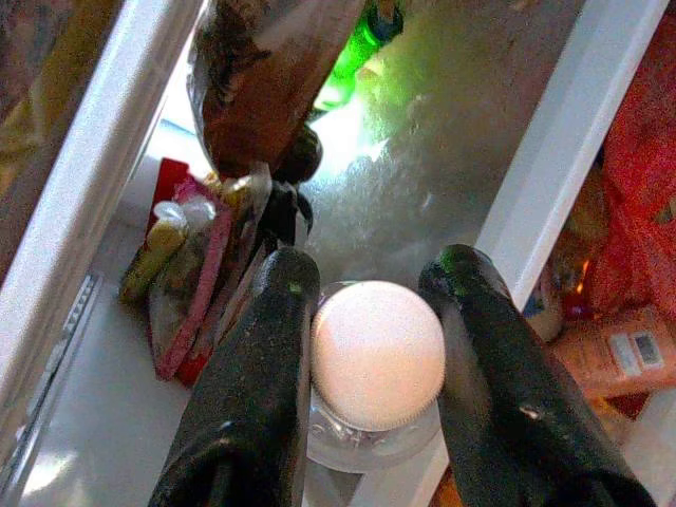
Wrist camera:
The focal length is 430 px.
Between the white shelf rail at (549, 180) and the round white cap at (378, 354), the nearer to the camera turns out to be the round white cap.
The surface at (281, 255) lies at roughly 94 millimetres from the camera.
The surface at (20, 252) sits 104 millimetres from the camera.
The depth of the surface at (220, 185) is 374 millimetres.
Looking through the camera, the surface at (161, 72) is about 111 millimetres away.
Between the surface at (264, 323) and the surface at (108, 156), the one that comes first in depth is the surface at (264, 323).
